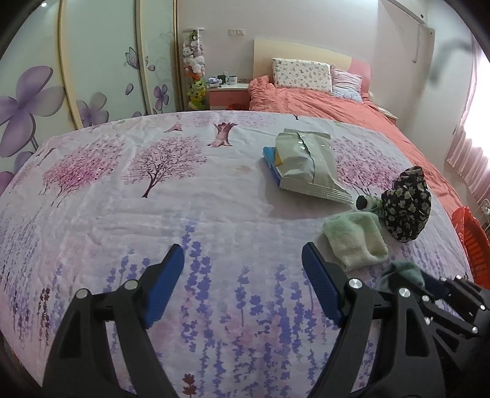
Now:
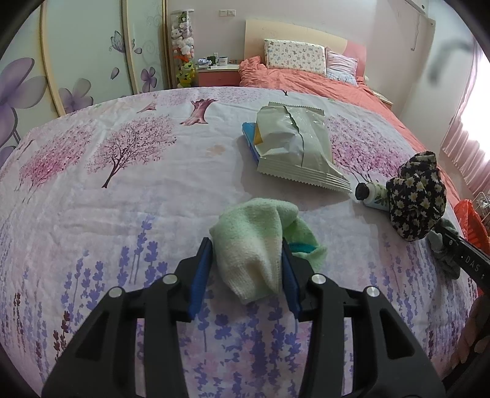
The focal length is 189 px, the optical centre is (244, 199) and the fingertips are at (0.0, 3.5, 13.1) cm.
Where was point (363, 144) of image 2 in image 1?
[364, 162]
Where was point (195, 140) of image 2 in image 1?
[223, 160]
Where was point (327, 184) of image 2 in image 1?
[333, 197]
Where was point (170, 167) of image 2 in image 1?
[204, 182]
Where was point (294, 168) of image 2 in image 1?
[307, 185]
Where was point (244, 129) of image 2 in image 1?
[265, 153]
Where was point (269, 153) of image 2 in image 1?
[288, 173]
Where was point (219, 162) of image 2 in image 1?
[246, 180]
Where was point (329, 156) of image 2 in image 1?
[335, 175]
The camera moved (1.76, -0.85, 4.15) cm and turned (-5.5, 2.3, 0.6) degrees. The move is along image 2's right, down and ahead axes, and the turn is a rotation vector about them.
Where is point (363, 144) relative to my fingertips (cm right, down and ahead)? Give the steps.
In image 1: (364, 162)
Lens distortion: too large to triangulate
Estimated depth ≈ 23.7 cm
Right of the camera ≈ 18.1 cm
Down from the camera ≈ -8.5 cm
Offset = (right, down, depth) - fingertips = (18.1, -8.5, 23.7) - (0.0, 3.5, 13.1) = (18.1, -12.0, 10.6) cm
Between the fingers? no
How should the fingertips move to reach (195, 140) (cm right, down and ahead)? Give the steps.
In image 1: (223, 160)
Lens distortion: too large to triangulate
Estimated depth ≈ 20.8 cm
Right of the camera ≈ -5.7 cm
Down from the camera ≈ -6.9 cm
Offset = (right, down, depth) - fingertips = (-5.7, -6.9, 20.8) - (0.0, 3.5, 13.1) = (-5.7, -10.4, 7.7) cm
Between the fingers? no
